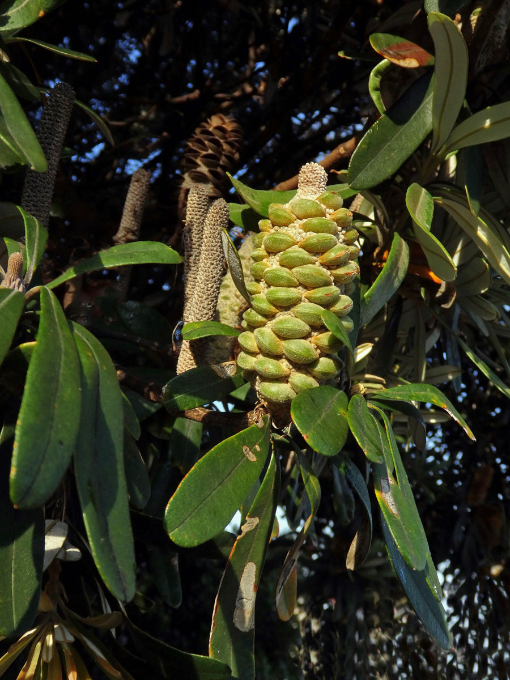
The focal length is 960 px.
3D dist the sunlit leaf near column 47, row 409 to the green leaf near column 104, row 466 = 0.048 metres
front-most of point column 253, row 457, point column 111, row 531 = Point column 111, row 531
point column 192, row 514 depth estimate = 0.515 metres
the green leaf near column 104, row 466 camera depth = 0.475 metres
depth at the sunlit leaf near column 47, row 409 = 0.445 metres
